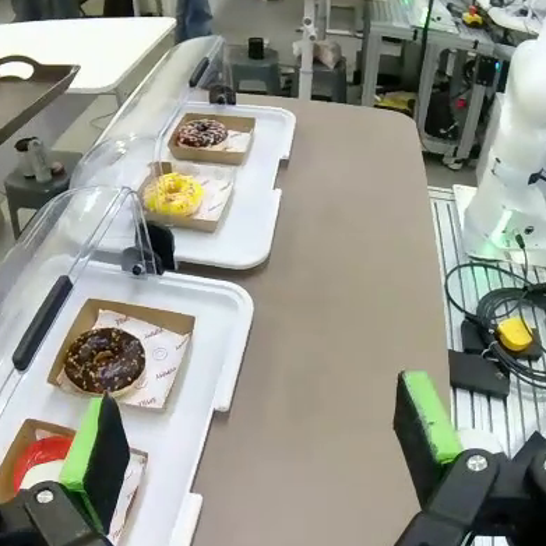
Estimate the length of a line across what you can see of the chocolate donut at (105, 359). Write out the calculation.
Physical size ≈ 9.1 cm
Opposite edges: (64, 360), (144, 360)
Size in the image = 144 − 64 = 80 px
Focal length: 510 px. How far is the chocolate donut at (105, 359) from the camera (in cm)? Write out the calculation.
Distance from the camera = focal length × physical size ÷ size in the image = 510 × 9.1 ÷ 80 = 58.0 cm
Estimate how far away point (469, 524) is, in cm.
7.3
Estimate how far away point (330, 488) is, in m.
0.467
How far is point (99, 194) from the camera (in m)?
0.533
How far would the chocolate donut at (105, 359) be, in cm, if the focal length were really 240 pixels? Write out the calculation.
Distance from the camera = focal length × physical size ÷ size in the image = 240 × 9.1 ÷ 80 = 27.3 cm
